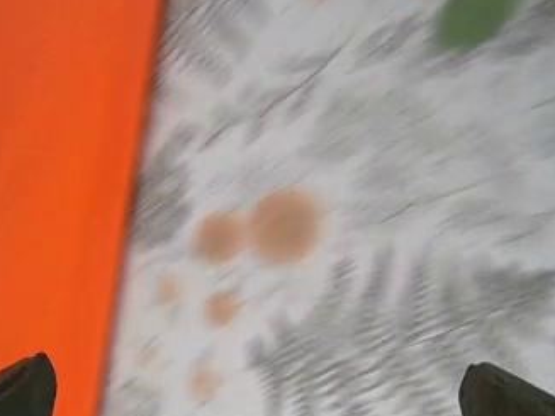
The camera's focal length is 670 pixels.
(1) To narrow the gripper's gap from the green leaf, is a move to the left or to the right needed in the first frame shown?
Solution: Right.
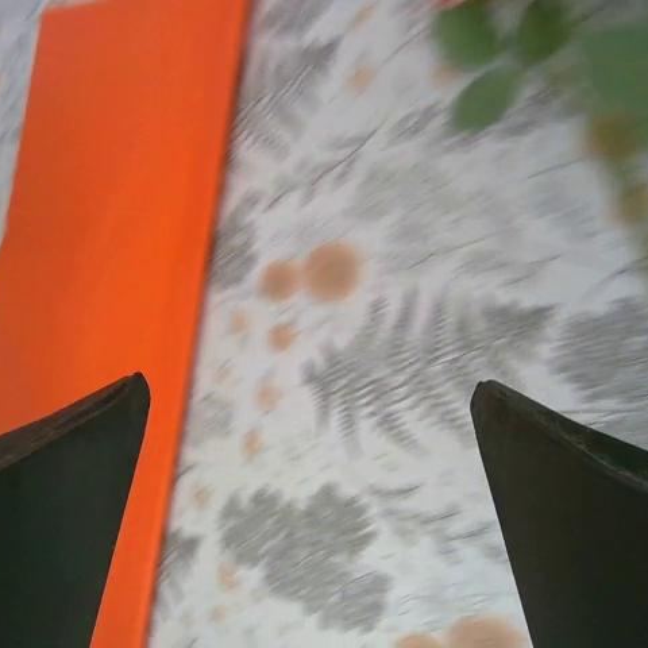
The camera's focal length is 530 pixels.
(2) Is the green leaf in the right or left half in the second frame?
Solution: Right.
